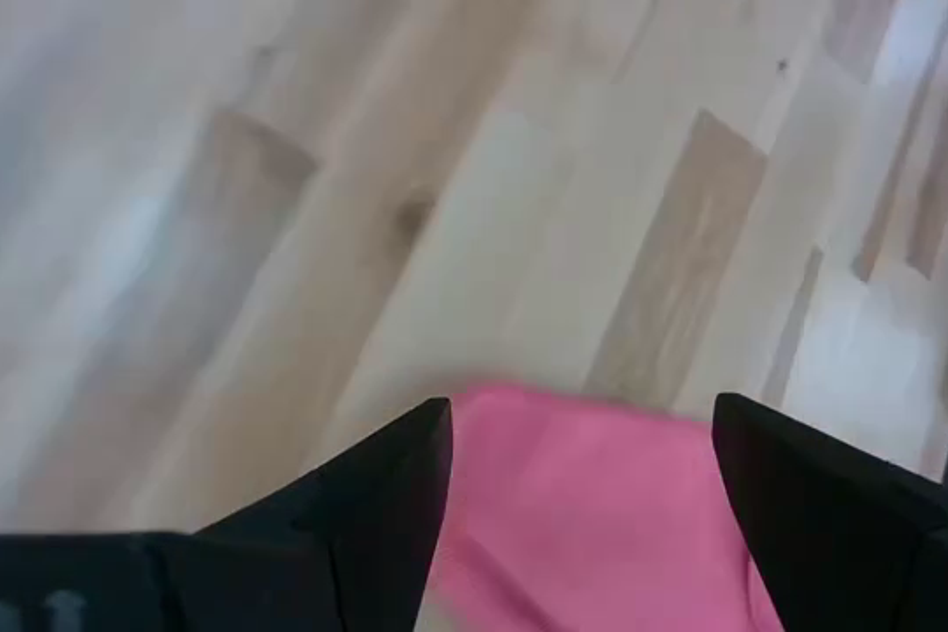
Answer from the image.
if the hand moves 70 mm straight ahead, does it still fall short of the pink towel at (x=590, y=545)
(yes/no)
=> yes
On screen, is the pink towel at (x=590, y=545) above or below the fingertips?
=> In the photo, the pink towel at (x=590, y=545) is below the fingertips.
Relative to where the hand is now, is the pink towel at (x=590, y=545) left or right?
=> The pink towel at (x=590, y=545)? right.
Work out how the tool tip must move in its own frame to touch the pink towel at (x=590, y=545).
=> Shift 16 mm to the right, 113 mm down and 95 mm forward.
